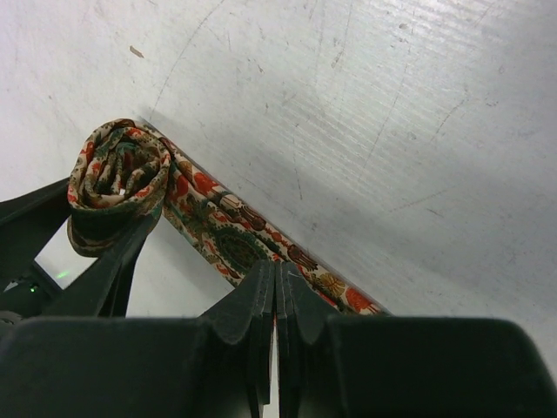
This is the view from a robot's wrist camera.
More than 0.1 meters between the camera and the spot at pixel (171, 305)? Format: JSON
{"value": true}

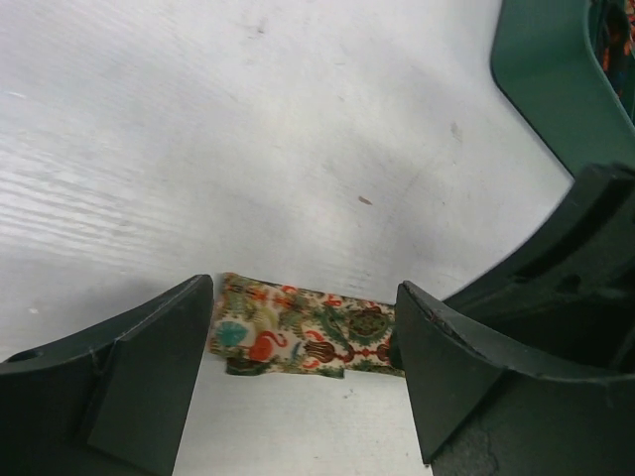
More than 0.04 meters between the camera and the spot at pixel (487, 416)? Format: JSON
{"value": true}

